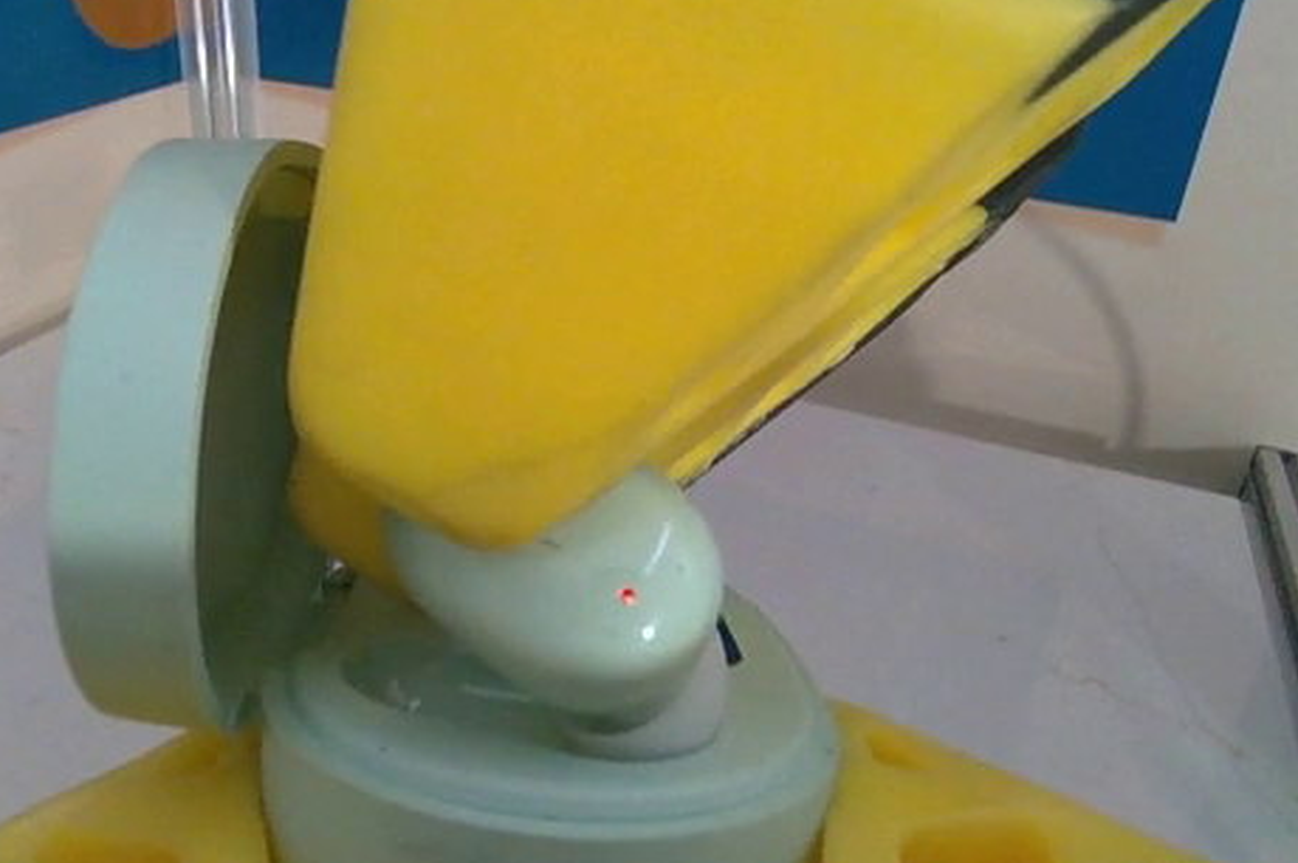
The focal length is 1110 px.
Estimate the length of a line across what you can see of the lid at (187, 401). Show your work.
True size ≈ 3.4 cm
Opposite edges: (187, 142), (187, 726)
Apparent size = 726 − 142 = 584 px
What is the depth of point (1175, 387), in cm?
65.5
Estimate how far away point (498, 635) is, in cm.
5.9
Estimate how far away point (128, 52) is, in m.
0.766
